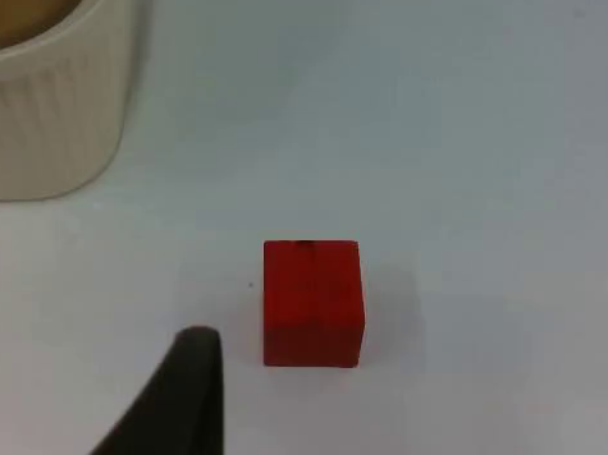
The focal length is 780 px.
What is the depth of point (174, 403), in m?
0.09
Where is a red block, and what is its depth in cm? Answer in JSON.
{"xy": [314, 303], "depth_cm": 37.8}
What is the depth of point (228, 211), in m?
0.48
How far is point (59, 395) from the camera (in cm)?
40.7
